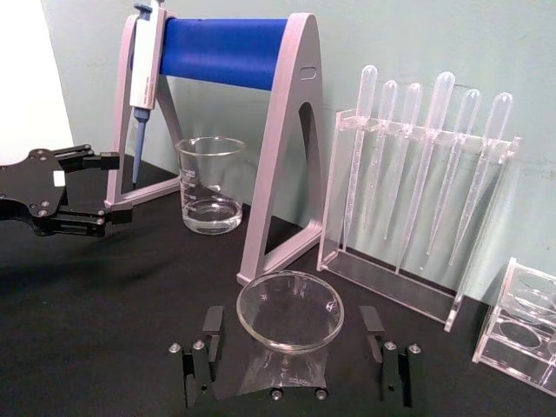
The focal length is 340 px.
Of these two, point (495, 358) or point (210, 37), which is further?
point (210, 37)

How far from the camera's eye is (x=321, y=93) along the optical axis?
14.23 inches

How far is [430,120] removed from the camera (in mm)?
298

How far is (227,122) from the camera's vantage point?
21.46 inches

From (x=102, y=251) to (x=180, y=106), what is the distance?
30.1 cm

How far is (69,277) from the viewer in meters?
0.377

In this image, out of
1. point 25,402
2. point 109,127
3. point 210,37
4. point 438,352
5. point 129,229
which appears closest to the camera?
point 25,402

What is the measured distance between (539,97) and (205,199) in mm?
369

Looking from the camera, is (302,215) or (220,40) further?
(302,215)

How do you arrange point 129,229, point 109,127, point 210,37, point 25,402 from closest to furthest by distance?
point 25,402
point 210,37
point 129,229
point 109,127

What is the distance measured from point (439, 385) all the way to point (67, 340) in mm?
320

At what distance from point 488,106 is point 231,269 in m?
0.315

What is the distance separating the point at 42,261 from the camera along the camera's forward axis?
0.398 meters

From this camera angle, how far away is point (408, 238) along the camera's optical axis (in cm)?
40.6

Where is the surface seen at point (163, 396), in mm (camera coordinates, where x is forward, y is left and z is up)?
(257, 85, -143)

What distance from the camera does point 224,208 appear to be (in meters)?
0.472

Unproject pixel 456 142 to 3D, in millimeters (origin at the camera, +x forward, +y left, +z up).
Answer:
(293, -156, 57)

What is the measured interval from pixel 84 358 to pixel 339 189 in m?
0.293

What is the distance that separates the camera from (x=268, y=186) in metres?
0.345

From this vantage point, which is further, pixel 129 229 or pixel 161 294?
pixel 129 229

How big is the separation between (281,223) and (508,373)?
0.322m

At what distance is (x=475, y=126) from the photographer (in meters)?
0.320

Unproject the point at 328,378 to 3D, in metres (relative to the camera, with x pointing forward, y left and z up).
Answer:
(0.281, -0.044, -0.140)
